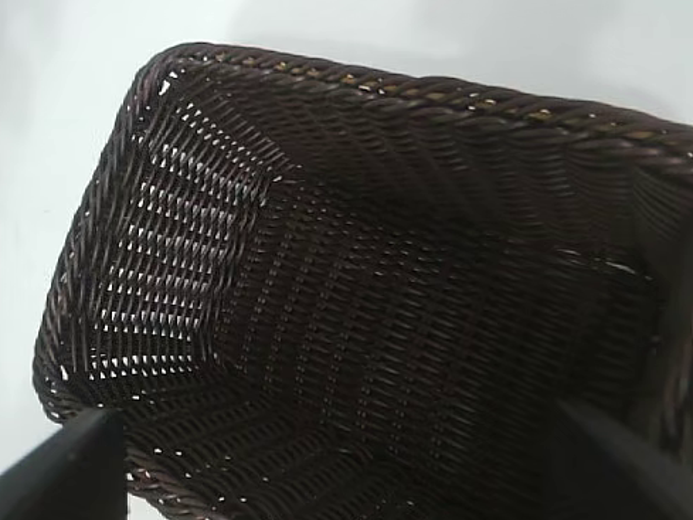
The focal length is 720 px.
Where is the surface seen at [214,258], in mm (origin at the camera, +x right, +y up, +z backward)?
(-74, 1, -405)

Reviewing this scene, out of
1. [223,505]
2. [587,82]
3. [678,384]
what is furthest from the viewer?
[587,82]

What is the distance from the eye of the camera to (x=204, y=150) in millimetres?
385

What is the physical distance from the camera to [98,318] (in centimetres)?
36.3

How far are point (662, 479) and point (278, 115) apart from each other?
11.04 inches

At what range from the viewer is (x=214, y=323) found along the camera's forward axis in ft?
1.34

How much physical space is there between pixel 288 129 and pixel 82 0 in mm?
318

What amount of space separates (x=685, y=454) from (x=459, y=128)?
129mm

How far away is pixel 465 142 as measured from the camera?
0.27 metres

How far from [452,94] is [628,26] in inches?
5.43

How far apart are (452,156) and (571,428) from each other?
0.19 metres

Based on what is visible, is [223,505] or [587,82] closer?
[223,505]

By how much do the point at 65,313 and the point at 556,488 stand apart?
29.2cm

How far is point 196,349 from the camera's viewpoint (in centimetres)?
40.1

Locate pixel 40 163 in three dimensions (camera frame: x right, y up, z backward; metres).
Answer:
(-0.228, 0.072, -0.539)

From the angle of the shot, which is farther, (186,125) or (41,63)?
(41,63)

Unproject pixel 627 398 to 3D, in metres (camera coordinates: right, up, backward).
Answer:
(0.112, -0.056, -0.297)

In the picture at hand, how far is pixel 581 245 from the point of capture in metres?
0.32

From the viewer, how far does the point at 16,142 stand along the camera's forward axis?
0.56 metres

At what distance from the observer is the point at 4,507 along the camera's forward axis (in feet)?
0.28

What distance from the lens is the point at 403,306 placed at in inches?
13.98

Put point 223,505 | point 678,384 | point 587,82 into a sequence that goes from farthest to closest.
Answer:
1. point 587,82
2. point 223,505
3. point 678,384
